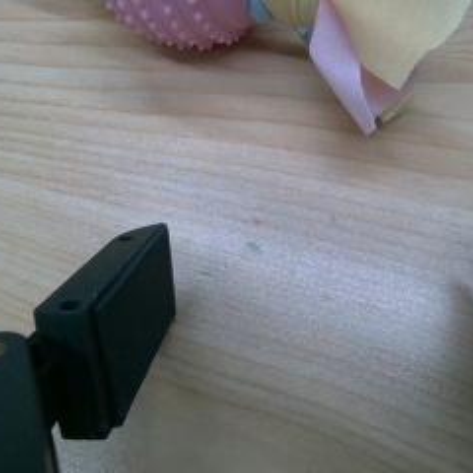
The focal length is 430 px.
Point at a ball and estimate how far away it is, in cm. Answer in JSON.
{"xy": [180, 20], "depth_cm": 12.0}
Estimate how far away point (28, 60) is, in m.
0.142
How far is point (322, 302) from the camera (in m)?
0.103
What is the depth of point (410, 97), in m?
0.134
